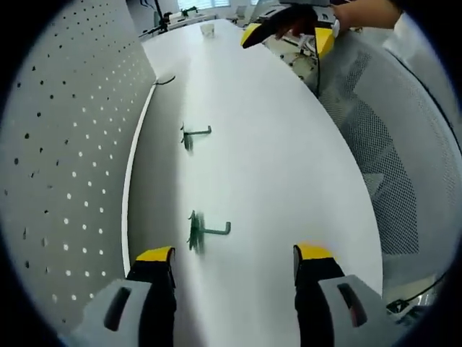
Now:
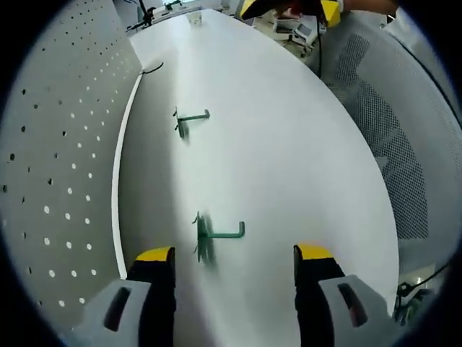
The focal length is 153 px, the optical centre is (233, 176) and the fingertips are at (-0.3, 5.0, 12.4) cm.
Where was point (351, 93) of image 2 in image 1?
[349, 109]
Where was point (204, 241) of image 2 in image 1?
[196, 234]
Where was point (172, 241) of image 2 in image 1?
[173, 242]
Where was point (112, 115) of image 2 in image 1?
[127, 123]
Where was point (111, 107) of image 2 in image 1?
[126, 116]
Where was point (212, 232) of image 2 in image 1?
[203, 228]
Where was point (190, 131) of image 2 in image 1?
[194, 144]
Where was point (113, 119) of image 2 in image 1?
[127, 129]
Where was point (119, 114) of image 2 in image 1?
[133, 123]
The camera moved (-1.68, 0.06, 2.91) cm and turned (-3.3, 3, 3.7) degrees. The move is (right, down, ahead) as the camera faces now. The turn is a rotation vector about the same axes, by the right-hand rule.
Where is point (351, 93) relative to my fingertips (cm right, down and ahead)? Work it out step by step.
Same point in image 1: (349, 109)
Lens distortion: too large to triangulate
Depth ≈ 16.0 cm
Right of the camera ≈ 18.9 cm
Down from the camera ≈ -13.1 cm
Offset = (right, down, depth) - fingertips = (18.9, -13.1, 16.0) - (-0.3, 5.0, 12.4) = (19.2, -18.1, 3.6) cm
If I closed now, would that point be between the fingertips? no
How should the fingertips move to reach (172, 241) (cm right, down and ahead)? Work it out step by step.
Same point in image 1: (173, 242)
Lens distortion: too large to triangulate
Depth ≈ 13.4 cm
Right of the camera ≈ -6.1 cm
Down from the camera ≈ 6.4 cm
Offset = (right, down, depth) - fingertips = (-6.1, 6.4, 13.4) - (-0.3, 5.0, 12.4) = (-5.8, 1.4, 1.0) cm
If I closed now, would that point be between the fingertips? no
